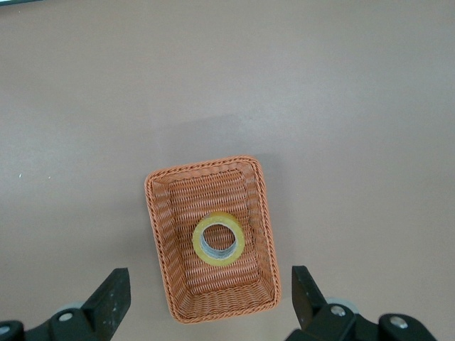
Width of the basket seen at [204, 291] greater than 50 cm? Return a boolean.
False
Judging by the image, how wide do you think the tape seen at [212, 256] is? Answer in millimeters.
~109 mm
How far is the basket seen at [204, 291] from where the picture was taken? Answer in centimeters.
~63.4 cm
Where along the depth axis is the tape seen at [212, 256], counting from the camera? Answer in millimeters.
~596 mm
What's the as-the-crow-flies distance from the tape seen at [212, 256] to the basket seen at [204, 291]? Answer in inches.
~4.1 in
